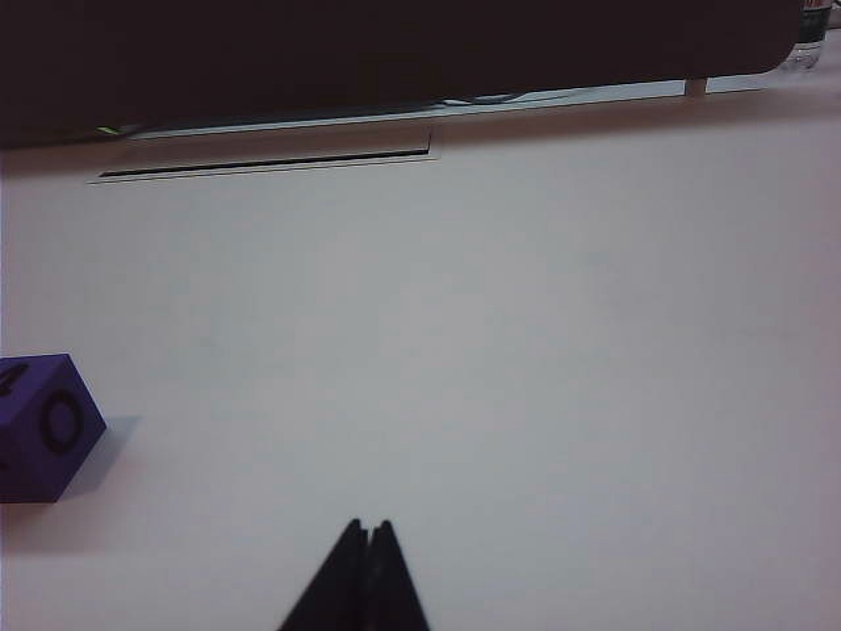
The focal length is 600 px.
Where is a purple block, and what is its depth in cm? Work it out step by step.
Position in the image: (41, 429)
Edge pixels: (53, 355), (53, 502)
Apparent size = 502 - 355 = 147 px
Actual size ≈ 6.9 cm
Depth = focal length * actual size / apparent size = 600 * 6.9 / 147 = 28.2 cm
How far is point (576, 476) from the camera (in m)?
0.265
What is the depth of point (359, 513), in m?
0.260
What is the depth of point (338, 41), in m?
0.700
